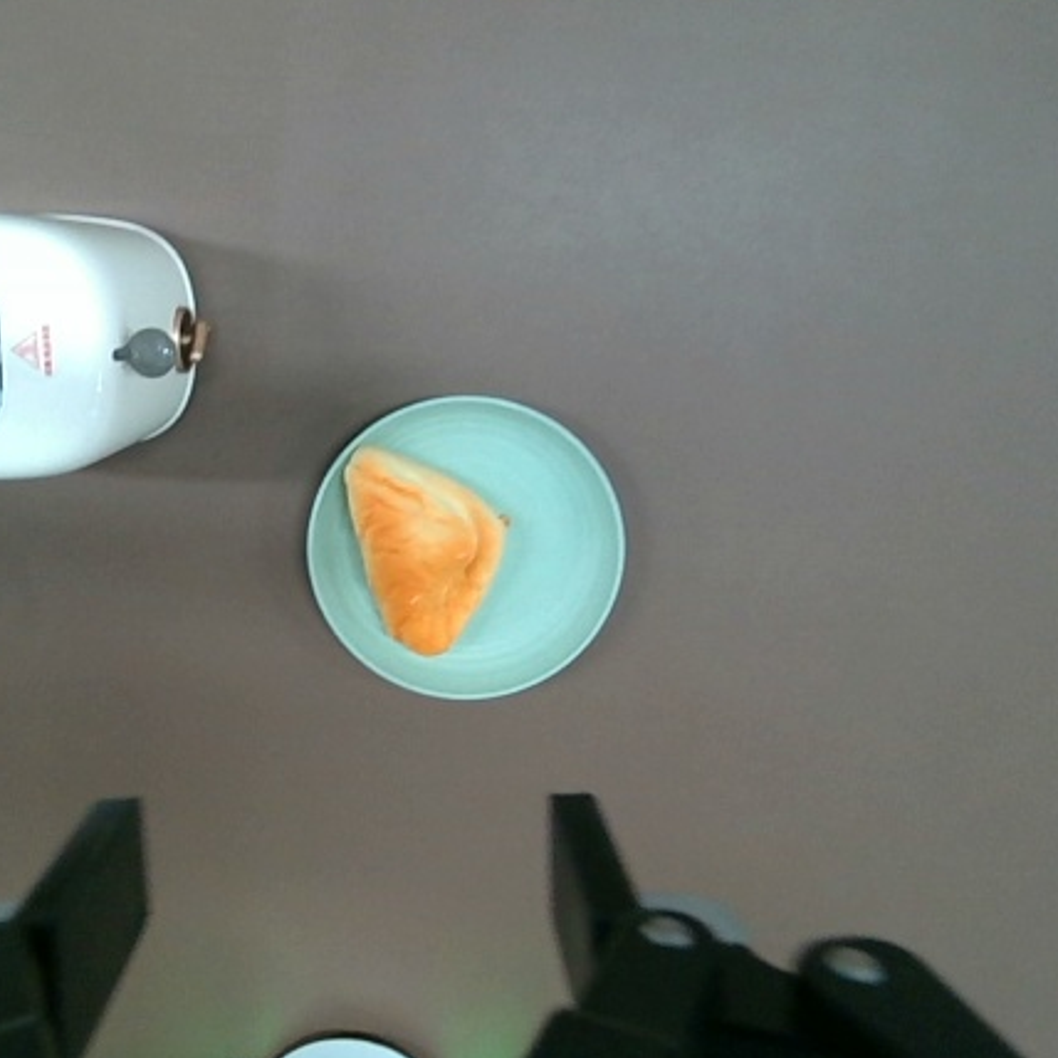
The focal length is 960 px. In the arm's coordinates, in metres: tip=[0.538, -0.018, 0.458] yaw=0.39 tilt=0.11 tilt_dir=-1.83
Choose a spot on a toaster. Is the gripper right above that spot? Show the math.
Toaster: pixel (70, 372)
Spot straight below the gripper: (447, 411)
Error right in the image ≈ -0.173 m
Error up in the image ≈ 0.042 m
Image right, in the arm's axes = (cos(yaw), sin(yaw)) = (cos(0.39), sin(0.39)) = (0.925, 0.380)
Image up, in the arm's axes = (-sin(yaw), cos(yaw)) = (-0.380, 0.925)
Move = error right · image right + error up · image up = -0.173 · (0.925, 0.380) + 0.042 · (-0.380, 0.925) = (-0.176, -0.027) m
Target = tip + move = (0.538, -0.018) + (-0.176, -0.027) = (0.362, -0.045) m
Length of the move = √((-0.176)² + (-0.027)²) = 0.178 m
Lined up (within 0.02 m)? 0.178 ≥ 0.02, so no
